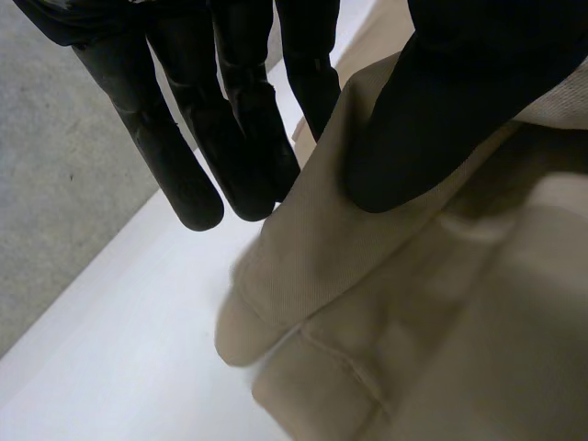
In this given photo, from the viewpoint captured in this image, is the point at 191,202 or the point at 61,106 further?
the point at 61,106

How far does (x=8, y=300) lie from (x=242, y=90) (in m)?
0.53

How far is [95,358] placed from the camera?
30.9cm

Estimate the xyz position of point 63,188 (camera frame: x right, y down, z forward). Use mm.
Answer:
(-326, -49, 505)

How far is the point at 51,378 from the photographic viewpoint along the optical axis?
338mm

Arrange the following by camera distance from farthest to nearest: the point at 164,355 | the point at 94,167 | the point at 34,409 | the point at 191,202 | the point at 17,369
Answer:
the point at 94,167, the point at 17,369, the point at 34,409, the point at 164,355, the point at 191,202

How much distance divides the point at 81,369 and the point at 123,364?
7.0 centimetres

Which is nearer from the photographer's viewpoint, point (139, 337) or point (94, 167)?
point (139, 337)

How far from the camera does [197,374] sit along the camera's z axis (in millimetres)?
216

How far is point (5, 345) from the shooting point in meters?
0.49

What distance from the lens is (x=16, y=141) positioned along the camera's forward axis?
46.7cm

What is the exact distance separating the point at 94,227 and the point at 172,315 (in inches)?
13.27

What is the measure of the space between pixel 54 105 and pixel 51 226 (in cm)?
16.7

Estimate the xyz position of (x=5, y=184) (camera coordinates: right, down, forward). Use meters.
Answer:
(-0.379, -0.052, 0.467)

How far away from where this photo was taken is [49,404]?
308mm

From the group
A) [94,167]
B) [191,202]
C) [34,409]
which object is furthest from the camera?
[94,167]

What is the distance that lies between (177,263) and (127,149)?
0.977ft

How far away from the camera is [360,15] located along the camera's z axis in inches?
20.80

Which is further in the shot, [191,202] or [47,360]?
[47,360]

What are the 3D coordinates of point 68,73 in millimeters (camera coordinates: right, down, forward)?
(-309, -206, 488)

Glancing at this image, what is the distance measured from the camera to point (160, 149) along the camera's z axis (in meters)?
0.12

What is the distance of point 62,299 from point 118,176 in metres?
0.19

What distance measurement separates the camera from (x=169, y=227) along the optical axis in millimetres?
414
